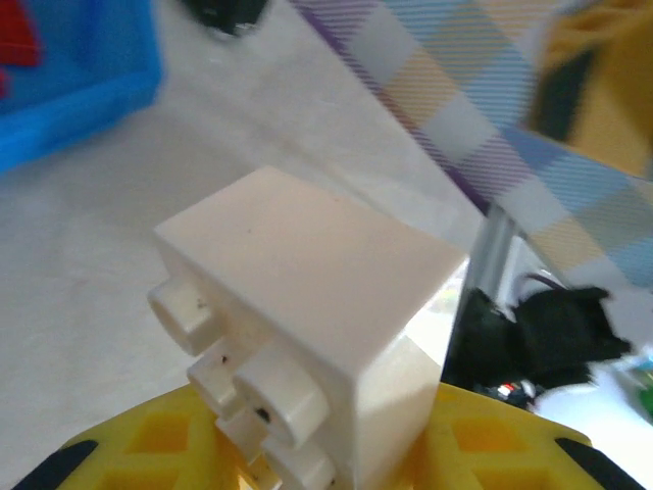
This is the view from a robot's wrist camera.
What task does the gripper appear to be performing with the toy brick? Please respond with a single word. Grasping
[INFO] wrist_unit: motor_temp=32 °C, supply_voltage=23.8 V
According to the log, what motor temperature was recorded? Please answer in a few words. 32 °C
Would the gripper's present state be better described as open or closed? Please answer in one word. Closed
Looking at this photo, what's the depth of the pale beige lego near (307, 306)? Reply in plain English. The z-distance from the camera to the pale beige lego near (307, 306) is 0.049 meters.
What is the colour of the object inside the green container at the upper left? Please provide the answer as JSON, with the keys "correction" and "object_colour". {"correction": "The container at the upper left is blue, not green.", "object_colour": "red"}
